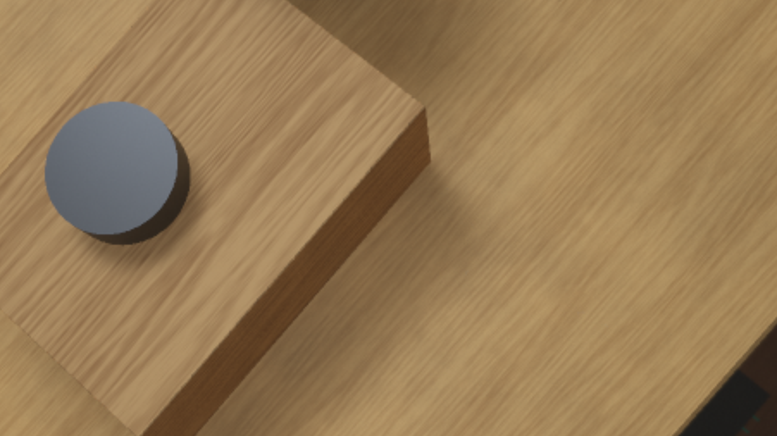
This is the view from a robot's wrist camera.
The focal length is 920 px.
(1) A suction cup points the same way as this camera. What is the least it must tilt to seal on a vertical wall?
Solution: About 74°
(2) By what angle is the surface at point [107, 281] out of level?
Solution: About 0°
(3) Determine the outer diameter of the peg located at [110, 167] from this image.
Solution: About 5 cm
